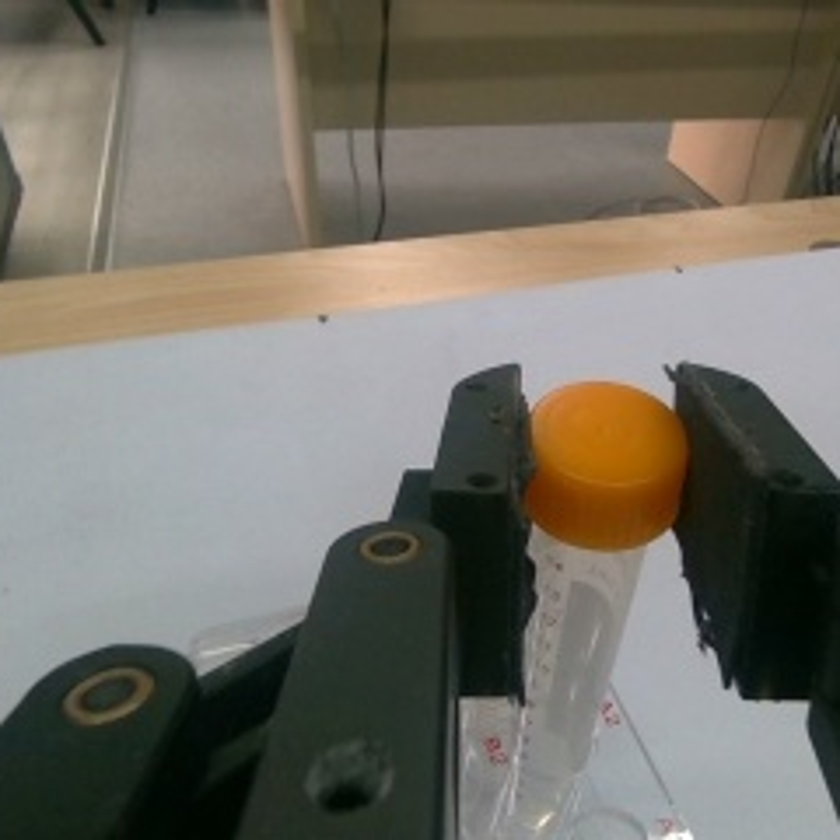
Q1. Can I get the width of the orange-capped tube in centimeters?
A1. 1.9 cm

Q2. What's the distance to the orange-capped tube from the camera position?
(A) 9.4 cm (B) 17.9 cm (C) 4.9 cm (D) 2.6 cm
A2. (A) 9.4 cm

